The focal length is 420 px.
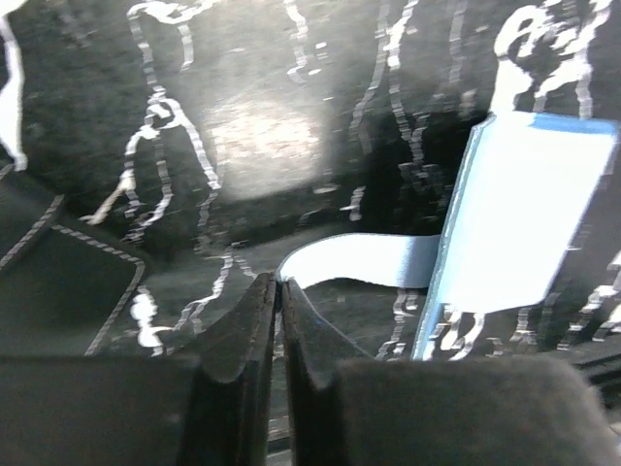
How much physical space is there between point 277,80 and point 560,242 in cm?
17.0

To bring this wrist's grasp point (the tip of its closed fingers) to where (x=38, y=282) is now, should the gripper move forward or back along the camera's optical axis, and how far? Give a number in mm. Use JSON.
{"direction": "back", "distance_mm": 19}

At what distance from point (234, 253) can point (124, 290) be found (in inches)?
1.89

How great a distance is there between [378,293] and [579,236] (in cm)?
14.0

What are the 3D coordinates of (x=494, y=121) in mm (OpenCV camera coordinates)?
(78, -47, 184)

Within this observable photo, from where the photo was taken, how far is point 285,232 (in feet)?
0.60

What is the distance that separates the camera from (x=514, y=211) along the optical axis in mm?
203

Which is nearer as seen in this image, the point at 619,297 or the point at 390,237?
the point at 390,237

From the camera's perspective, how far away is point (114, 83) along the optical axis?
0.429 feet

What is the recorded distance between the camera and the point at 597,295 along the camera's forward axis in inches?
12.13

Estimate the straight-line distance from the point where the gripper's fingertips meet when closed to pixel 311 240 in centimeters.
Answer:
4.6

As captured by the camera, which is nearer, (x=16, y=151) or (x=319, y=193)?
(x=16, y=151)

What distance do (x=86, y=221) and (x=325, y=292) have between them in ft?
0.36

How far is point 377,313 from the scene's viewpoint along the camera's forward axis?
0.23 m

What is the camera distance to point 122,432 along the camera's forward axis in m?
0.04

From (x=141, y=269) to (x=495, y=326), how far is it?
228mm

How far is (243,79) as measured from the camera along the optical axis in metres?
0.15

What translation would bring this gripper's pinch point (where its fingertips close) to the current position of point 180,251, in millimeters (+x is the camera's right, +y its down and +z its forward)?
(-40, -11, 18)

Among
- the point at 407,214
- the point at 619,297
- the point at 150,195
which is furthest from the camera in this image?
the point at 619,297

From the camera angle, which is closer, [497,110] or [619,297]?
[497,110]

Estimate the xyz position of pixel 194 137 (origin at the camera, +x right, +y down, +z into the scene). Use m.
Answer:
(-0.042, -0.034, 0.149)

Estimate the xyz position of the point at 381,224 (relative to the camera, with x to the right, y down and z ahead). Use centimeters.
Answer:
(3.3, -0.4, 20.1)

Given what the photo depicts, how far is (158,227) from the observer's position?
0.520 ft

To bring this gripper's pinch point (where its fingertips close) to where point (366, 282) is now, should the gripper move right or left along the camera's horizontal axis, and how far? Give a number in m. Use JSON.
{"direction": "right", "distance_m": 0.040}

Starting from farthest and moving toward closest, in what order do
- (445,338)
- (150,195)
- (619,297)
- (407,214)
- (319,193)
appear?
(619,297), (445,338), (407,214), (319,193), (150,195)

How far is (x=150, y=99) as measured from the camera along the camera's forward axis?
0.450 ft

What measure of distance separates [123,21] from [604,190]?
26.7 centimetres
